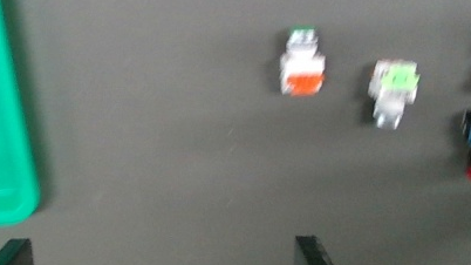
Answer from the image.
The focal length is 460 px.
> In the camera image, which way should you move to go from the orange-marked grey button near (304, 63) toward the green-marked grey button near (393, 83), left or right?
right
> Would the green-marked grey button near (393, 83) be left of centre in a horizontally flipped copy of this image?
yes
